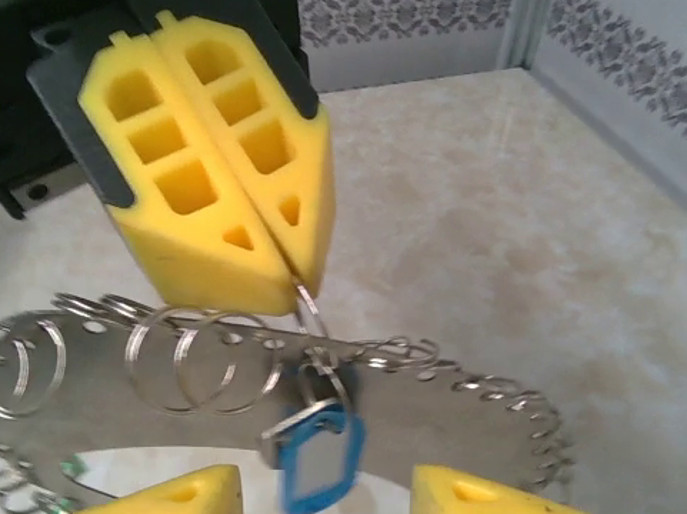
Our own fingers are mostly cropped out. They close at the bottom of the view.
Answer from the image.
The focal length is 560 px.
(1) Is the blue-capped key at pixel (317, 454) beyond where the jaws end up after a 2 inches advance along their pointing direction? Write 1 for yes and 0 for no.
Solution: 0
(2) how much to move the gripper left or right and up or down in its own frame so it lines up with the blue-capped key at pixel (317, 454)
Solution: 0.1 inches to the left and 0.8 inches down
